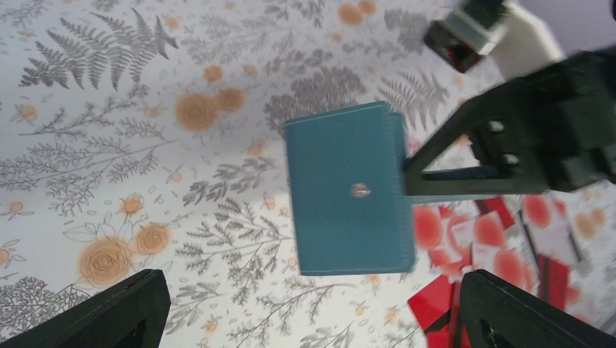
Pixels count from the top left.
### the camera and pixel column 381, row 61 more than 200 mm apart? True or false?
true

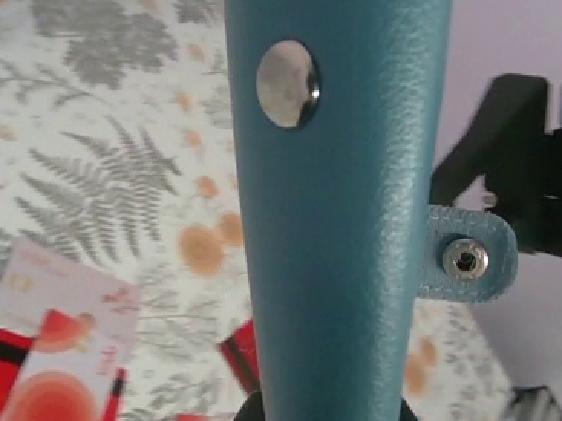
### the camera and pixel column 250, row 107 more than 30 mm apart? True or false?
true

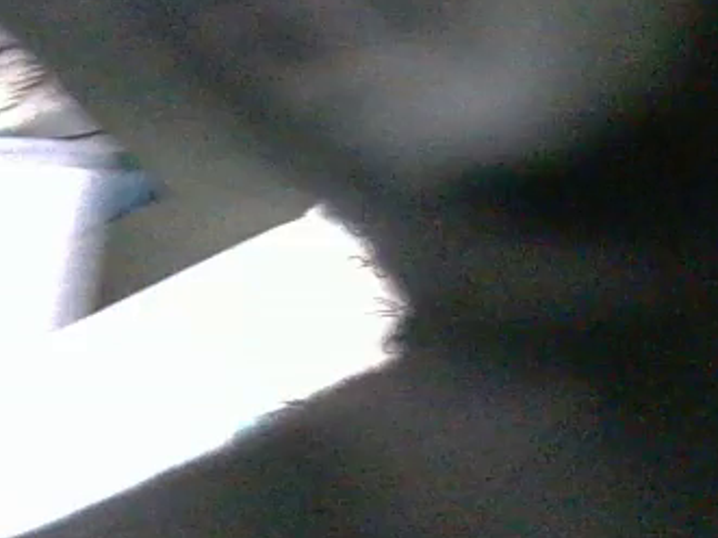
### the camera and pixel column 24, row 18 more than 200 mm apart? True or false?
false

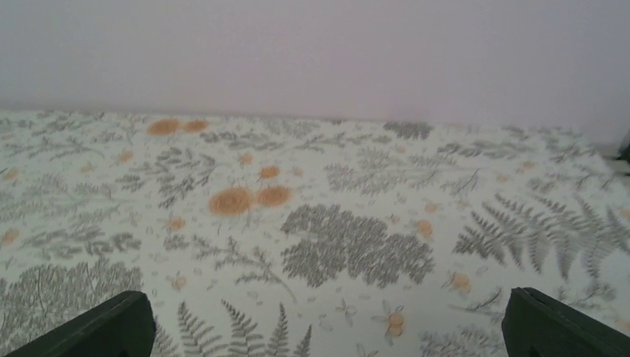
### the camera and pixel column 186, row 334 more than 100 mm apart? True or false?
true

